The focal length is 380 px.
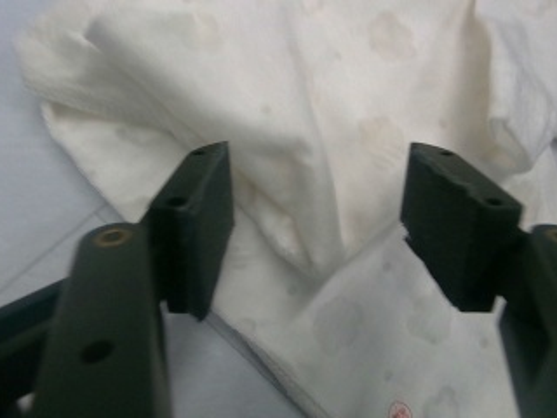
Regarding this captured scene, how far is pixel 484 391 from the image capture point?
0.400 feet

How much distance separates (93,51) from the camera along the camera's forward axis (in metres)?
0.11

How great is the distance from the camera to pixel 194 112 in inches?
4.15

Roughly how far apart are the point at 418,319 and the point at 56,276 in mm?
112

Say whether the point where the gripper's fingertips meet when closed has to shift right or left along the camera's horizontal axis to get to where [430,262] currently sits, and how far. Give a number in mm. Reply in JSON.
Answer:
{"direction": "right", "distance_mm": 29}

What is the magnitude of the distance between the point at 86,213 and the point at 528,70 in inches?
5.86

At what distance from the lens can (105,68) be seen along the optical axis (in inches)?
4.32

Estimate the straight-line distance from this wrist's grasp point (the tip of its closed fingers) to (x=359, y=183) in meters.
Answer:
0.02

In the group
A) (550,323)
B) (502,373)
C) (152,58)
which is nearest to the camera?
(550,323)

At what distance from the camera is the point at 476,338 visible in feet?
0.41

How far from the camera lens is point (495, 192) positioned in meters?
0.08

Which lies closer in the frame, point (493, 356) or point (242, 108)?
point (242, 108)

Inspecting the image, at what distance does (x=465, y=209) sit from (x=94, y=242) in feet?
0.24

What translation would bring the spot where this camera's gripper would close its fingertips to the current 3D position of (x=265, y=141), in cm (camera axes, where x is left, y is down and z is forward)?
(1.2, -1.4, -0.3)

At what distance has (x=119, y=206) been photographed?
112 mm

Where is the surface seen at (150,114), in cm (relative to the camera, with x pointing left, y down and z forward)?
(4.0, -3.0, 11.9)

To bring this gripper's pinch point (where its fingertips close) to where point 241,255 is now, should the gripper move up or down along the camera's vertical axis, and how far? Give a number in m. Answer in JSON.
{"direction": "down", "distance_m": 0.019}

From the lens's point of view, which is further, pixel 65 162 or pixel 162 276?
pixel 65 162

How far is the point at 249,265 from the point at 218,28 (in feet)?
0.23

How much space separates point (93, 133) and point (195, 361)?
0.245 ft

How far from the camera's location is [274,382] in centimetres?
11.4

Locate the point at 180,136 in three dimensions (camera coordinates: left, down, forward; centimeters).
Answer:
(3.1, -2.3, 11.9)

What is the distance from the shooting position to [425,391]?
118mm

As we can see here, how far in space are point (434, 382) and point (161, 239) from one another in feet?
0.33

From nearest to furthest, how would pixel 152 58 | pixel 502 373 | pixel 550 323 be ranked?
pixel 550 323 → pixel 152 58 → pixel 502 373

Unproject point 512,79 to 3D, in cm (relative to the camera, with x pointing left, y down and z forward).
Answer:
(-7.4, -4.1, 11.6)
